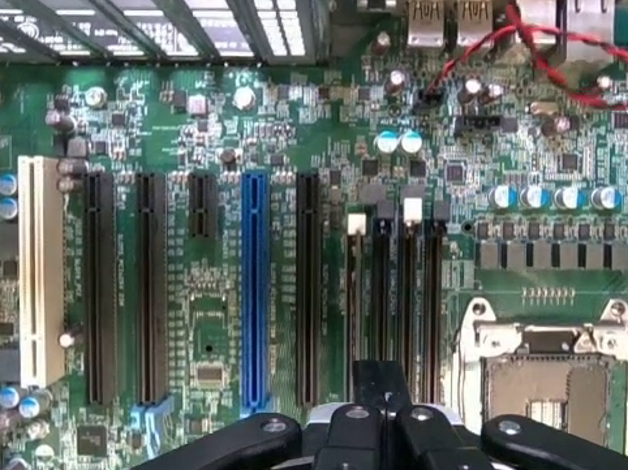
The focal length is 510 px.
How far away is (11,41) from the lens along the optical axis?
0.595ft

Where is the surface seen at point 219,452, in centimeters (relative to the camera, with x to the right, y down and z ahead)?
(-1.7, 4.0, 9.5)

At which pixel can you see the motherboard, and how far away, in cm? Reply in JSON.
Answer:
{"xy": [222, 172], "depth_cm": 20.5}

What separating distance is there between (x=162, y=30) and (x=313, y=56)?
0.178 ft

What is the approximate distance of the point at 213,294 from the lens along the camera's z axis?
0.207 metres

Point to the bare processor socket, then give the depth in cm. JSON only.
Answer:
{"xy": [549, 383], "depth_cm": 20.1}

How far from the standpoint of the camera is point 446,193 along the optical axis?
0.201 meters

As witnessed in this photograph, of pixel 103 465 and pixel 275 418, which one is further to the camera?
pixel 103 465

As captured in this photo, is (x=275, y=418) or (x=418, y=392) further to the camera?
(x=418, y=392)

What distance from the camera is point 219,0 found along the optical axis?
0.147 metres

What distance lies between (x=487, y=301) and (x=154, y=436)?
139mm

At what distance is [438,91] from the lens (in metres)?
0.183

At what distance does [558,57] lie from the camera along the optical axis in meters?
0.175

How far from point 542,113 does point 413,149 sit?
0.181ft

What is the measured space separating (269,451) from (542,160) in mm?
159

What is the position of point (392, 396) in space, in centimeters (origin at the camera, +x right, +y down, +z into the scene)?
(2.0, 4.2, 13.2)

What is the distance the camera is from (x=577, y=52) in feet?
0.554

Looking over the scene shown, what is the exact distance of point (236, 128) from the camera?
204mm
